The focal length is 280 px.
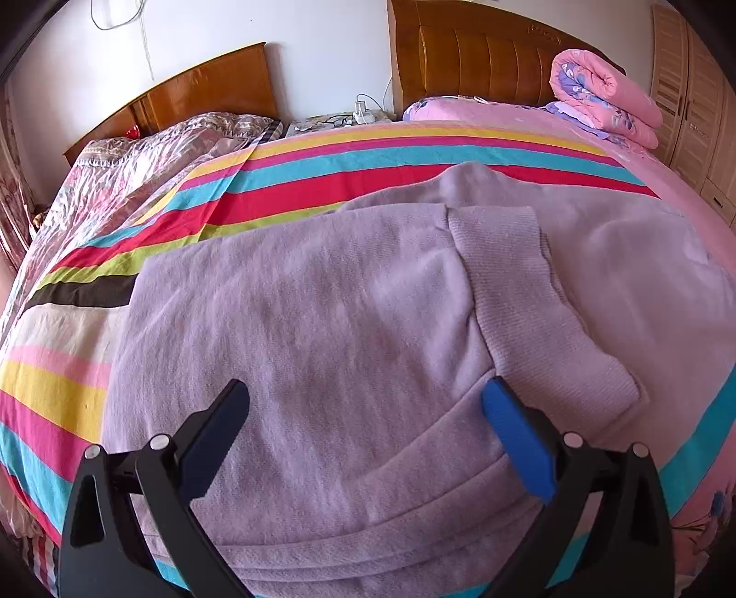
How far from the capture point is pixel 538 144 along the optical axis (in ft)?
1.140

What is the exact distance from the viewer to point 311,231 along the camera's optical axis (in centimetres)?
16.0

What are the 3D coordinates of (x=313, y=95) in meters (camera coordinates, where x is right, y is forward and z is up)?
(-0.272, 1.150, 1.053)

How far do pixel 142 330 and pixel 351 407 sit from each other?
139 millimetres

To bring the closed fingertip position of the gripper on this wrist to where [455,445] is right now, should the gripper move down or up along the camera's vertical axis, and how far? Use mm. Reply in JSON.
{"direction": "down", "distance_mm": 21}

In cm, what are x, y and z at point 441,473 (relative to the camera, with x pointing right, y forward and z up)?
(2.8, 9.0, -6.4)

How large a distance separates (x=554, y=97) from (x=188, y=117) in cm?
199.7

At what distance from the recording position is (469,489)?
8.4 centimetres

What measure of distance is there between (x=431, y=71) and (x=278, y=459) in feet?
4.852

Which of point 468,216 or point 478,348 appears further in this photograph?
point 468,216

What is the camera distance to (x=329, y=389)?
0.386 feet

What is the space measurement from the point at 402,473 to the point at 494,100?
1.609 metres

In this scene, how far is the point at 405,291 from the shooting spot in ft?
0.449

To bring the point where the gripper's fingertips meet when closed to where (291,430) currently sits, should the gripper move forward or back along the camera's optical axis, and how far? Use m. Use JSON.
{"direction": "back", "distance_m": 0.020}

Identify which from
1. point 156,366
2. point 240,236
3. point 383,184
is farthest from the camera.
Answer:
point 383,184

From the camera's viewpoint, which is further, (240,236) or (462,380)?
(240,236)

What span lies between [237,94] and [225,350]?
149.6 cm

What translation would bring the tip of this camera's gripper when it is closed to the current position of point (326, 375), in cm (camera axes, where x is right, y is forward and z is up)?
(-1.7, -1.0, 0.3)

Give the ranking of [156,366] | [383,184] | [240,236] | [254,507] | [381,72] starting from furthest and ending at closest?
[381,72], [383,184], [240,236], [156,366], [254,507]

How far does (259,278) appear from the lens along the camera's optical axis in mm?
149

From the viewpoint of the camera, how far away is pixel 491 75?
972mm

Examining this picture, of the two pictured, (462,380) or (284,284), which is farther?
(284,284)

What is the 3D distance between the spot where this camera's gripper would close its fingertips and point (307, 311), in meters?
0.043

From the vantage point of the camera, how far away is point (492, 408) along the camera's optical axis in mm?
95

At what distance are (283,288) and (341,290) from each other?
0.102 ft

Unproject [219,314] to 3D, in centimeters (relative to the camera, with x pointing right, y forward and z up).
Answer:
(-7.9, 13.8, -0.7)

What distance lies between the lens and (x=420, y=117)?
96.6 centimetres
